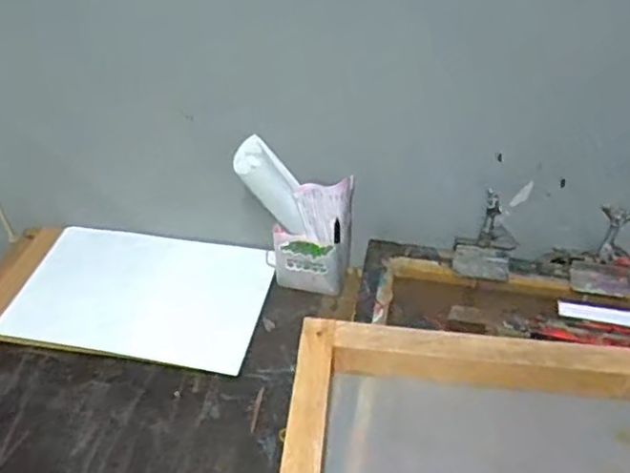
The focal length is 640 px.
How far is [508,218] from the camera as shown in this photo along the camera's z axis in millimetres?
812

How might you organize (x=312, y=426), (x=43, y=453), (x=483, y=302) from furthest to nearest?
(x=483, y=302), (x=43, y=453), (x=312, y=426)

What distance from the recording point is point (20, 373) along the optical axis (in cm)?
77.2

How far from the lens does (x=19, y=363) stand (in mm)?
784

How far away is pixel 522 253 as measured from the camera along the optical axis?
2.688ft

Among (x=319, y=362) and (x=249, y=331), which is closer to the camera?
(x=319, y=362)

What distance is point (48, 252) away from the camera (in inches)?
36.88

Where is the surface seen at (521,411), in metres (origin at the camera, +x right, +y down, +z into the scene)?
(0.181, 0.154, 0.560)

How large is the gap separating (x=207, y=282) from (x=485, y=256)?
390 millimetres

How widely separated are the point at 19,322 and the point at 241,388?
1.018ft

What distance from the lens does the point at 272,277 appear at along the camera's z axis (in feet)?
2.904

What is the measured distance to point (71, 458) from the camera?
690 millimetres

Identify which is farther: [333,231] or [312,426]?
[333,231]

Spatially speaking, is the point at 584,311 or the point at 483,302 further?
the point at 483,302

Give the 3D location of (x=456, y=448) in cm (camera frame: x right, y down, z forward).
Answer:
(11.9, 17.8, 53.5)

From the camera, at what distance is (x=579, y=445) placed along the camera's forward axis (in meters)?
0.537

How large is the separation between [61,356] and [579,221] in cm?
66.4

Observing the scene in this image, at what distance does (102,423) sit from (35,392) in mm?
98

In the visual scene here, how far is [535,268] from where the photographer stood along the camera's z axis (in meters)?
0.695

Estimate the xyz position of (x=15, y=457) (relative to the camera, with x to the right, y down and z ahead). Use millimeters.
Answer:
(-325, 240, 692)

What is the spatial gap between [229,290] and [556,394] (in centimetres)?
46.0

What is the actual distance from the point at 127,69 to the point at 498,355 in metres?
0.578

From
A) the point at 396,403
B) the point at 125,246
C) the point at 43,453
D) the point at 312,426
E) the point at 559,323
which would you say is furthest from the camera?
the point at 125,246
